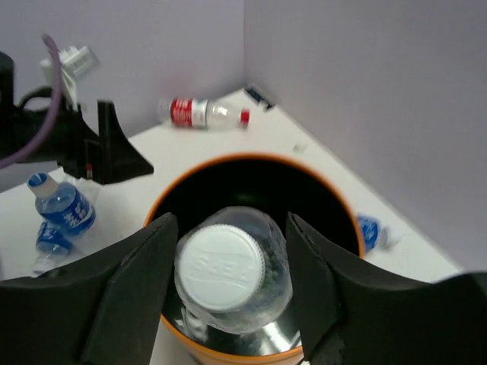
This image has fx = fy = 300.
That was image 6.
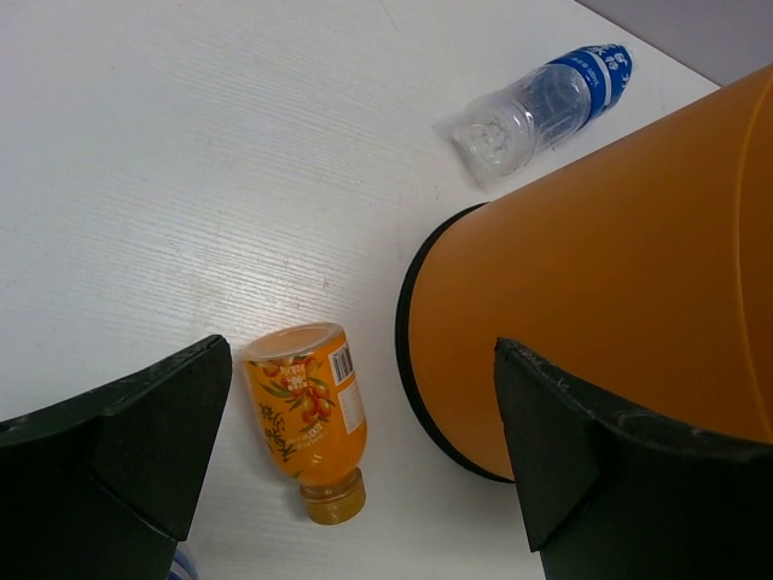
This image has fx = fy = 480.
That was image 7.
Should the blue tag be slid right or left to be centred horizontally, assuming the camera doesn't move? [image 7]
left

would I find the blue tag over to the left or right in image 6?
left

